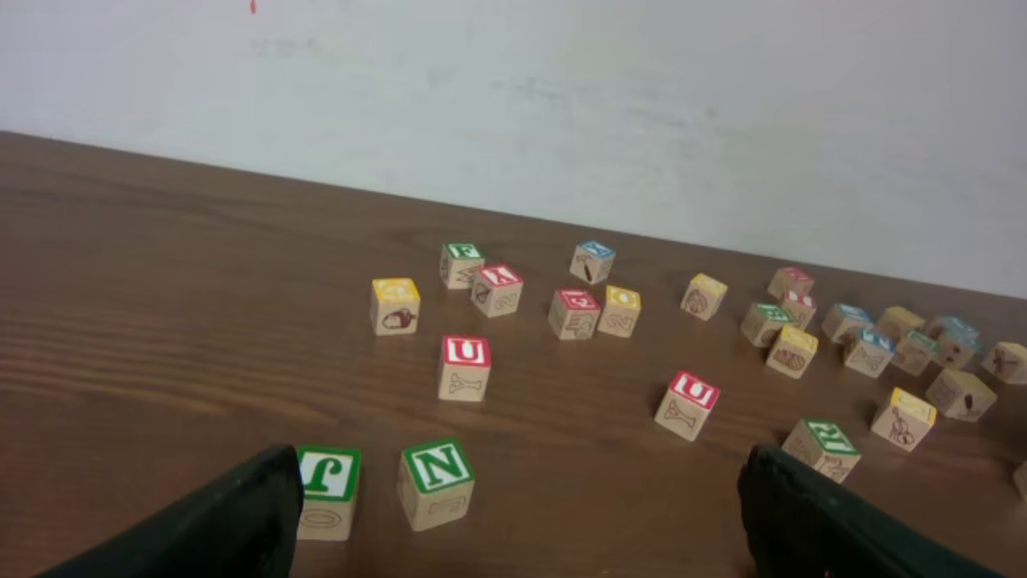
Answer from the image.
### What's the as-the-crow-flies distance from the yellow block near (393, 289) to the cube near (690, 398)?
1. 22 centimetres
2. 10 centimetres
1

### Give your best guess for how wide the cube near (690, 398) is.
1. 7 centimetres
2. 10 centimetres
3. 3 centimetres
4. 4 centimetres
3

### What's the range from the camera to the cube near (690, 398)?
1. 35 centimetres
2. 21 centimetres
1

